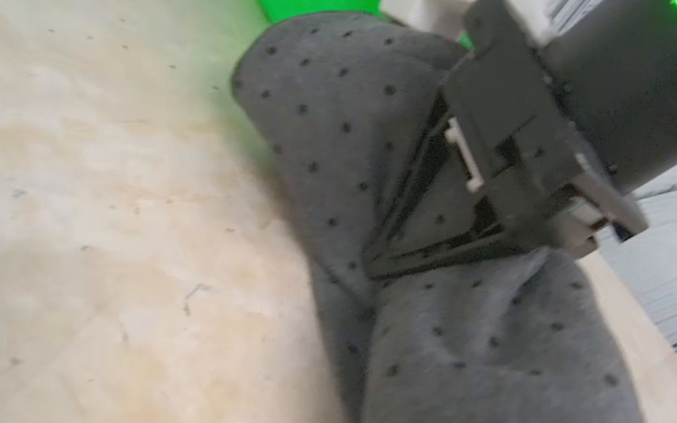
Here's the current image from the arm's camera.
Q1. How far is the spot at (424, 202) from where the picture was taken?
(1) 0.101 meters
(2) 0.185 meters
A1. 2

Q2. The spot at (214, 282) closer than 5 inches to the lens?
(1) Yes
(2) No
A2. 2

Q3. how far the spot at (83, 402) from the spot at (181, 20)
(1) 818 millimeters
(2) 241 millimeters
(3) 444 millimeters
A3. 2

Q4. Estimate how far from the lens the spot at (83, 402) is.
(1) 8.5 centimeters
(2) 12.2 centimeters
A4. 2

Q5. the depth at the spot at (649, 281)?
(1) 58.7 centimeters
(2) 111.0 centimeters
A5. 1

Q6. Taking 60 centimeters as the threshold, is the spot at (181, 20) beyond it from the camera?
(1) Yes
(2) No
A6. 2

